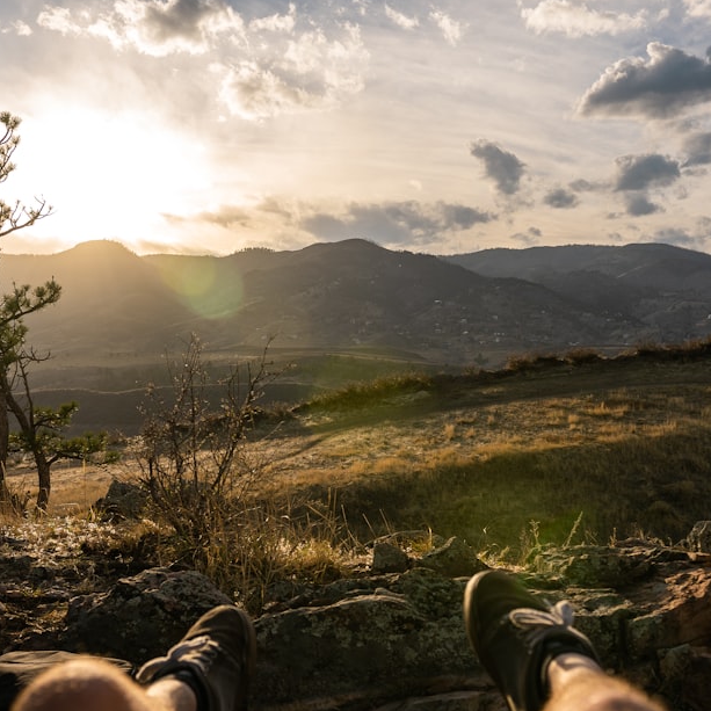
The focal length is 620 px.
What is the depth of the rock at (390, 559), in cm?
366.2
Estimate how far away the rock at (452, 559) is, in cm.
360.4
